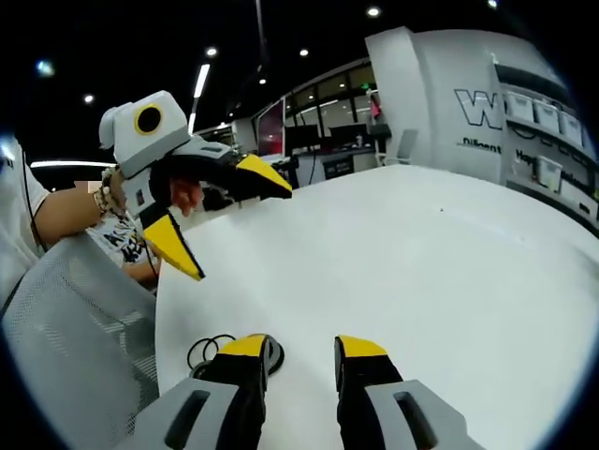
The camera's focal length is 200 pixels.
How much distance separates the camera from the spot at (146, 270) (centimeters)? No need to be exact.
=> roughly 55 cm
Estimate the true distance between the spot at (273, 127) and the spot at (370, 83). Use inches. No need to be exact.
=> roughly 121 in
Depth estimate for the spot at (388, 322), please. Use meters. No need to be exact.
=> roughly 0.18 m
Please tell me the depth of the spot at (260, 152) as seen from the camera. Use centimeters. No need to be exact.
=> roughly 87 cm
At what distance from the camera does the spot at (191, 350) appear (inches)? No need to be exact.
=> roughly 7 in
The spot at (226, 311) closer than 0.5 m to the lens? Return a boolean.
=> true
